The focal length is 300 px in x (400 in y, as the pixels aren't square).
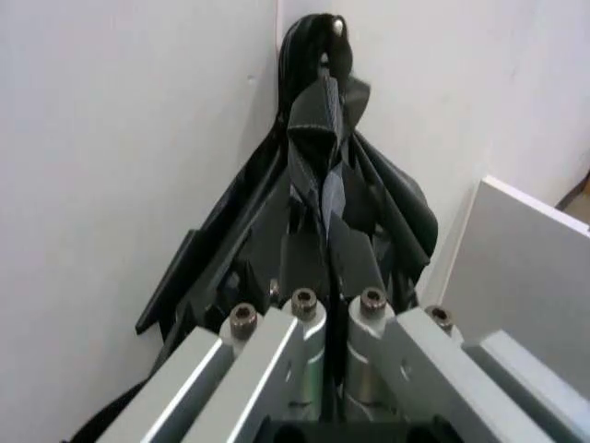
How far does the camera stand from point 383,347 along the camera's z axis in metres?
0.082

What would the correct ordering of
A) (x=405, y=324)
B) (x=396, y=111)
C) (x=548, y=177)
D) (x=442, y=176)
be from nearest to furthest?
(x=405, y=324), (x=396, y=111), (x=442, y=176), (x=548, y=177)

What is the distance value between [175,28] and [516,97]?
1.954ft

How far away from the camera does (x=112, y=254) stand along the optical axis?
0.208 metres

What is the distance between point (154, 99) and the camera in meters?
0.190

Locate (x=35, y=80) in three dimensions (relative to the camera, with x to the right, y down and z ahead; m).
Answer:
(-0.134, -0.055, 0.153)

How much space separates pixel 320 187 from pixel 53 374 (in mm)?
221

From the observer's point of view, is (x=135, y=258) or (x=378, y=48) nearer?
(x=135, y=258)

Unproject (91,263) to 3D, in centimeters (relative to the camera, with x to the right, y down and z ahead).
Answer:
(-13.7, 2.1, 20.1)

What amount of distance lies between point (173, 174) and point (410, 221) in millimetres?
223

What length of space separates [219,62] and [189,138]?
0.045 m

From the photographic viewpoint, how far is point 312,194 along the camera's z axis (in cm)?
12.8

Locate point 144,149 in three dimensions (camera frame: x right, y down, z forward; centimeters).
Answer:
(-9.9, -3.6, 19.7)

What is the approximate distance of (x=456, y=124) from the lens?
0.438 meters

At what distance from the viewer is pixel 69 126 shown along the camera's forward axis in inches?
6.62

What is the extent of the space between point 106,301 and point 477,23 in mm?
469

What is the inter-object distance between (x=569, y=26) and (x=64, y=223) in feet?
2.623

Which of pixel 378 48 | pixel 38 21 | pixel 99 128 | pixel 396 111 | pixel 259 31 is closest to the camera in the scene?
pixel 38 21

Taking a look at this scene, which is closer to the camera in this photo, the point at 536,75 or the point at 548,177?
the point at 536,75

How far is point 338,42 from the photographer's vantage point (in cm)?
21.5

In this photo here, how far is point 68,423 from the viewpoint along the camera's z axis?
233 mm

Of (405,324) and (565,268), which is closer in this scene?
(405,324)

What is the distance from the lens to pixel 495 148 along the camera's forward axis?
1.839 feet
